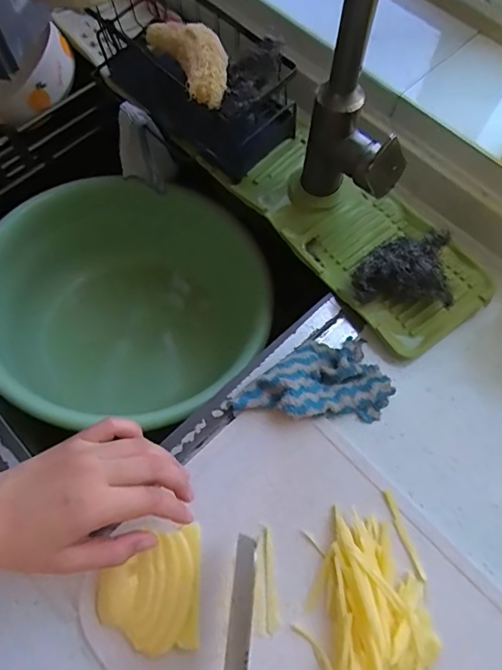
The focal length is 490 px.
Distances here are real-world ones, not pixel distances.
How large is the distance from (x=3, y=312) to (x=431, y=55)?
57.6cm

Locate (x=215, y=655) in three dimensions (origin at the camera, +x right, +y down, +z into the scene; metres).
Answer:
(-0.026, 0.235, 0.366)

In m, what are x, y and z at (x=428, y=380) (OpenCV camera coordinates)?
(0.165, 0.043, 0.461)

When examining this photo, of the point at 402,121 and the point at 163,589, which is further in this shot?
the point at 402,121

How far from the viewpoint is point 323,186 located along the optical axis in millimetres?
499

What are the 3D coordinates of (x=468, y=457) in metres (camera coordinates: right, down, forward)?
(0.191, 0.107, 0.435)

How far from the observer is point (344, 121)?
0.420 m

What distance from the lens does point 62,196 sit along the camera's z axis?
612mm

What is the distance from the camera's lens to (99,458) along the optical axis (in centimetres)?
33.7

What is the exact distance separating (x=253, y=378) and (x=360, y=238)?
18.3 cm

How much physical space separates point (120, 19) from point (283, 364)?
44.2cm

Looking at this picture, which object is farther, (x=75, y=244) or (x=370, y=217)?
(x=75, y=244)

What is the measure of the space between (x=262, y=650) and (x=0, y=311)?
1.406ft

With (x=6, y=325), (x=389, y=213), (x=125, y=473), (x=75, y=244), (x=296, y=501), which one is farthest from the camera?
(x=75, y=244)

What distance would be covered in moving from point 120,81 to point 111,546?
528 mm

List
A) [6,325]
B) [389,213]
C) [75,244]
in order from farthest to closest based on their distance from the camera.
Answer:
[75,244], [6,325], [389,213]

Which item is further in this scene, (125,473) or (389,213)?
(389,213)

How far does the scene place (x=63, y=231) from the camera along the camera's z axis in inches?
24.70

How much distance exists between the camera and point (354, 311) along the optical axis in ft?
1.567

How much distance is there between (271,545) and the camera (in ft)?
1.306

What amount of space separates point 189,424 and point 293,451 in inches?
3.72

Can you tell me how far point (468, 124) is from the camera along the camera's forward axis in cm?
66.6

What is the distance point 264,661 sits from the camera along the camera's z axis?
36.9 cm
